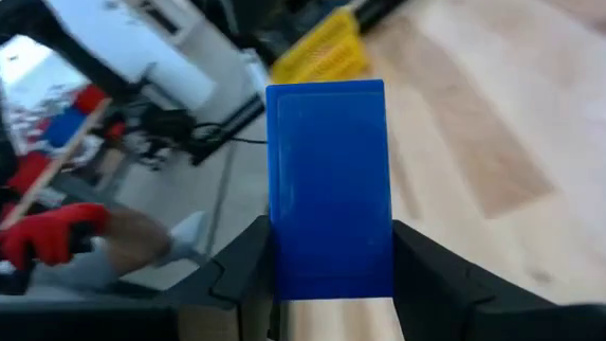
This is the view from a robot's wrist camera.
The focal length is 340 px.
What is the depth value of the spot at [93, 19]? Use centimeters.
Approx. 321.7 cm
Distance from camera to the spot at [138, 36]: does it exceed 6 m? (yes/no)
No
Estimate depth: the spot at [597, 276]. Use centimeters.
Approx. 18.2 cm
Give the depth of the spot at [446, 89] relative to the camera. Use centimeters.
Approx. 34.7 cm
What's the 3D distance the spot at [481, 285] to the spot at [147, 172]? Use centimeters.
Approx. 410.8 cm
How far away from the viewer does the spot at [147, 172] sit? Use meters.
Approx. 3.780 m
